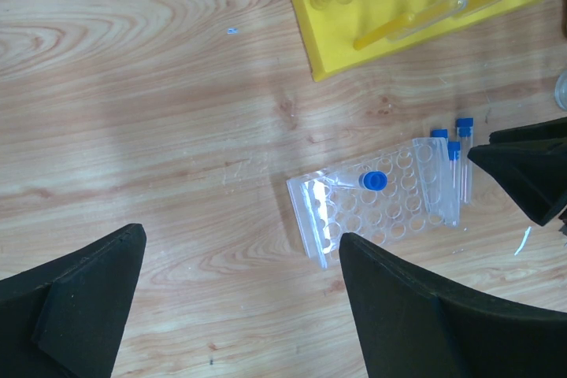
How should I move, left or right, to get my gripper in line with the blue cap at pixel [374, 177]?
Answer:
The blue cap at pixel [374, 177]? right.
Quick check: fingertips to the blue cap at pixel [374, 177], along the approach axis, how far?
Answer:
About 71 mm along the axis.
